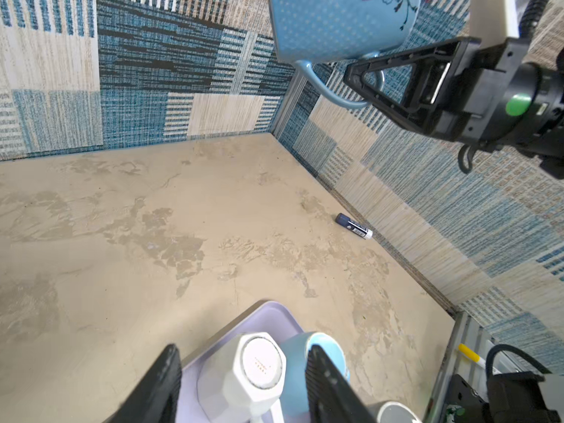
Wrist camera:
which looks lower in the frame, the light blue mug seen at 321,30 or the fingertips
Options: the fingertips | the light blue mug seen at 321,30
the fingertips
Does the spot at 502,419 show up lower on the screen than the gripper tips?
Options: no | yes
yes
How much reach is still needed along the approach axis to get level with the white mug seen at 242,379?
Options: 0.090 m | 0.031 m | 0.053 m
0.090 m
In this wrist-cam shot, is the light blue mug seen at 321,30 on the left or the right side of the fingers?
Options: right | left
right
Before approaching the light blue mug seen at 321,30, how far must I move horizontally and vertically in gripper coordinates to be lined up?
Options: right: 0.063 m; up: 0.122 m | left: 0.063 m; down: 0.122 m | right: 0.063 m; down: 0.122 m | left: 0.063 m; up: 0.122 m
right: 0.063 m; up: 0.122 m
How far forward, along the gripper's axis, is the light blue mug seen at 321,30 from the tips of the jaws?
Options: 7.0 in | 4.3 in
7.0 in
